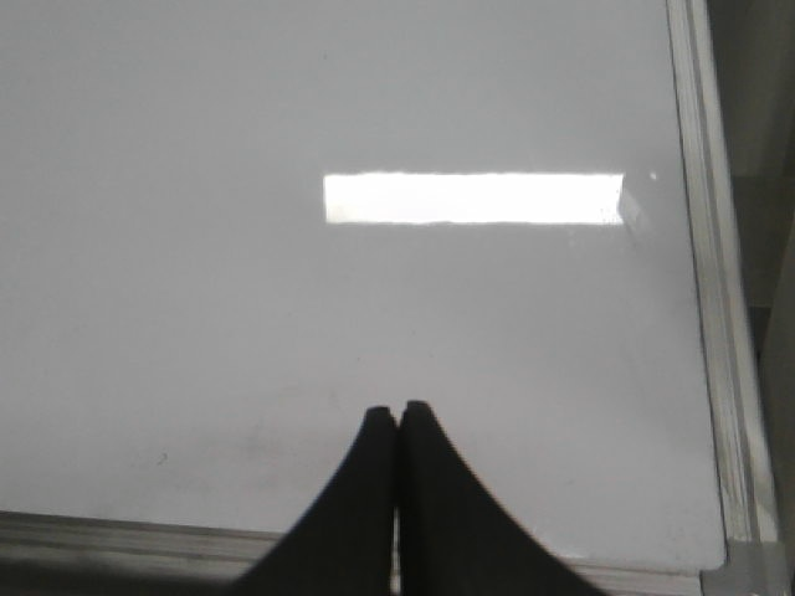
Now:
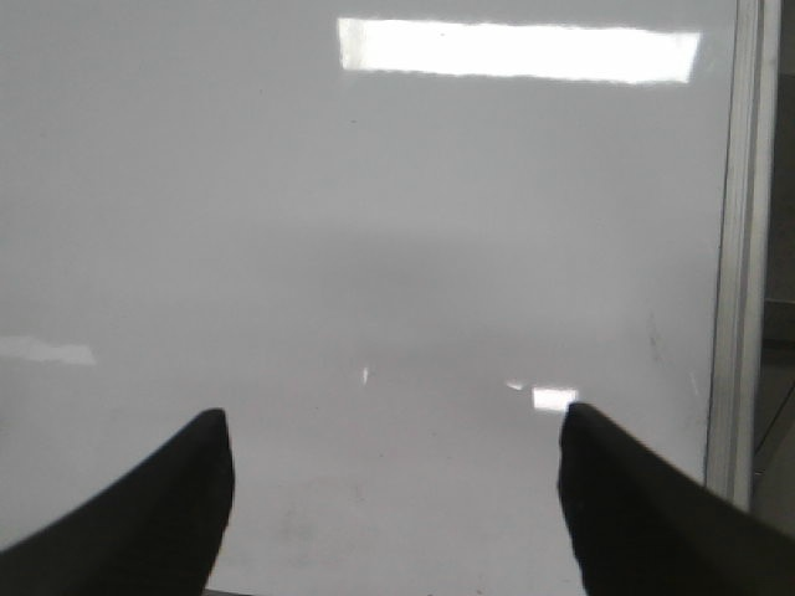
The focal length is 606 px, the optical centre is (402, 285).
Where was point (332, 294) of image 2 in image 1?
[305, 206]
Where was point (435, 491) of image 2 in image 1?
[417, 392]
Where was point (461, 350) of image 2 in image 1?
[437, 250]
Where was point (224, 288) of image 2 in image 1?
[196, 207]
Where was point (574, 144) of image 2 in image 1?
[531, 65]
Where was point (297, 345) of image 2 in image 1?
[269, 256]
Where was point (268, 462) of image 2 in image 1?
[235, 375]
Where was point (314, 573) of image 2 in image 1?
[284, 493]
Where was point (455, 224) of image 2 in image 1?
[424, 137]
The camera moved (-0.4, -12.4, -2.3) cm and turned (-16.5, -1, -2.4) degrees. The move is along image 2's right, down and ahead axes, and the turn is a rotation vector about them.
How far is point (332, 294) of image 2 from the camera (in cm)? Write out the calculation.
In image 1: (305, 206)
Lens distortion: small
With the camera's turn undone = (305, 206) rotated by (16.5, 1, 2.4) degrees = (316, 12)
Parallax in y = 12 − 294 = -282 px
Pixels from centre = 12 − 285 = -273 px
Depth = (focal length × move down − pixels from centre × move ahead) / parallax = (606 × (-12.4) − (-273) × (-2.3)) / (-282) = (-7514.4 − 627.9) / (-282) = -8142.3 / (-282) = 28.9 cm
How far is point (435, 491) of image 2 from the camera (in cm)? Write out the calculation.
In image 1: (417, 392)
Lens distortion: small
With the camera's turn undone = (417, 392) rotated by (16.5, 1, 2.4) degrees = (427, 217)
Parallax in y = 217 − 491 = -274 px
Pixels from centre = 217 − 285 = -68 px
Depth = (focal length × move down − pixels from centre × move ahead) / parallax = (606 × (-12.4) − (-68) × (-2.3)) / (-274) = (-7514.4 − 156.4) / (-274) = -7670.8 / (-274) = 28.0 cm
